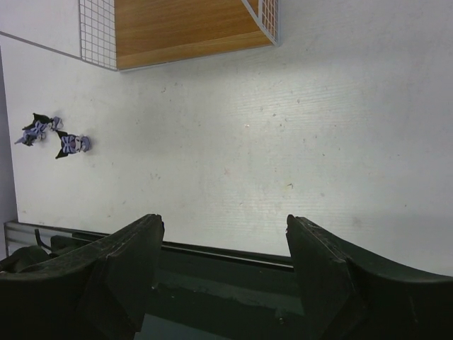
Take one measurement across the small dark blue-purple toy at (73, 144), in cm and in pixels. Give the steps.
Actual size ≈ 5.5 cm
Edges: (61, 144), (91, 145)
Apparent size = sqrt((91 - 61)^2 + (145 - 144)^2) = 30 px
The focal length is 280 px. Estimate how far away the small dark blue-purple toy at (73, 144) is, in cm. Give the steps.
Depth = focal length * actual size / apparent size = 280 * 5.5 / 30 = 51.3 cm
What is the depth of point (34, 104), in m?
0.624
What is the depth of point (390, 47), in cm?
33.0
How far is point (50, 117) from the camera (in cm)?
60.4
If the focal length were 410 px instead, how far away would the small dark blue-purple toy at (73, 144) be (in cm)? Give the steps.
Depth = focal length * actual size / apparent size = 410 * 5.5 / 30 = 75.2 cm
